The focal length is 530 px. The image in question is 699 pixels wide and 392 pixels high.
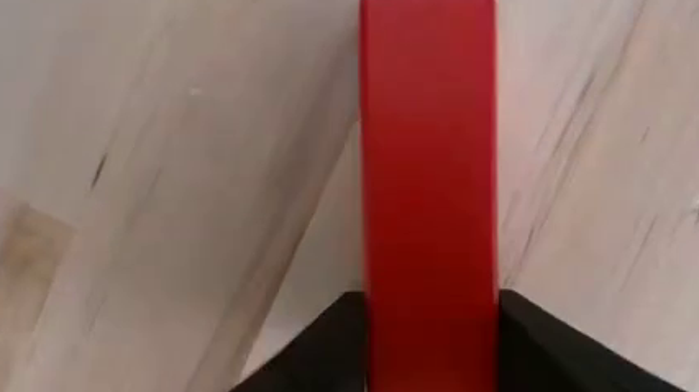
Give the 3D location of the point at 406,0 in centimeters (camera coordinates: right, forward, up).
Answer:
(1.0, 9.1, 3.3)

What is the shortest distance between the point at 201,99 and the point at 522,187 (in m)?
0.07

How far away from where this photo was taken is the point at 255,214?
10.6 cm

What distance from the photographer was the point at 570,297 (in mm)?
103

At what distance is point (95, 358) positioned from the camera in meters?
0.11

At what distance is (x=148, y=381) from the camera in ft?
0.35

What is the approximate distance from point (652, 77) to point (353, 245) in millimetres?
67

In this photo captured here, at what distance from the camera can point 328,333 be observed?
8.4cm

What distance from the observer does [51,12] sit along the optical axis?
10.7cm

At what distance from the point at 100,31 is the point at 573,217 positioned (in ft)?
0.33

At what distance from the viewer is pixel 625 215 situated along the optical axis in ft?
0.33

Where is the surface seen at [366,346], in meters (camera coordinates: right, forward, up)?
(0.003, 0.092, -0.027)

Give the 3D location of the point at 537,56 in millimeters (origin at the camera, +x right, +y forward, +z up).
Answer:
(37, 103, 27)

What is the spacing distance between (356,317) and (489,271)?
0.03 m

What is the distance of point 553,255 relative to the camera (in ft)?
0.34

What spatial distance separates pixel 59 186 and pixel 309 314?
0.181ft

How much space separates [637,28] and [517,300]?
5.8 cm

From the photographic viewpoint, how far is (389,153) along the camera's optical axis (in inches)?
3.62
